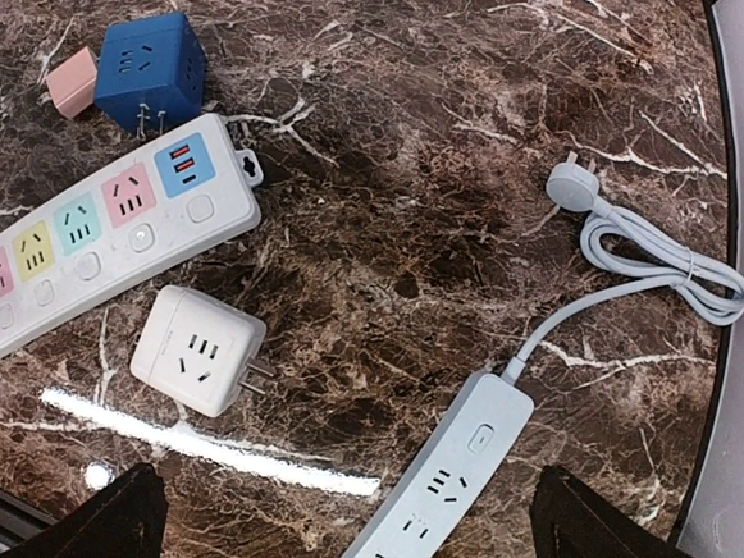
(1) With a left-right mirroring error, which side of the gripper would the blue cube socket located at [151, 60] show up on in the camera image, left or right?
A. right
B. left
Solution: A.
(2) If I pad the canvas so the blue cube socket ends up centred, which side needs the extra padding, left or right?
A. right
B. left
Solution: B.
